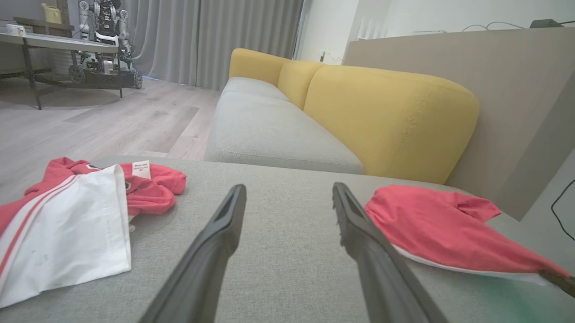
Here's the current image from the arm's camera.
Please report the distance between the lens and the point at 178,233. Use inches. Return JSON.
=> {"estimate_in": 10.9}
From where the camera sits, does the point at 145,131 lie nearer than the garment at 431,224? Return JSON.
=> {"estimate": false}
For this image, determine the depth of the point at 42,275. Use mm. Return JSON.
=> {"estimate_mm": 186}
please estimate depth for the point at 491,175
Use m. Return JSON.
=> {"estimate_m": 0.689}
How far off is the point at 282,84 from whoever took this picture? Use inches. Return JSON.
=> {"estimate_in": 94.8}
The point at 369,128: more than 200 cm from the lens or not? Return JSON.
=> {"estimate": false}
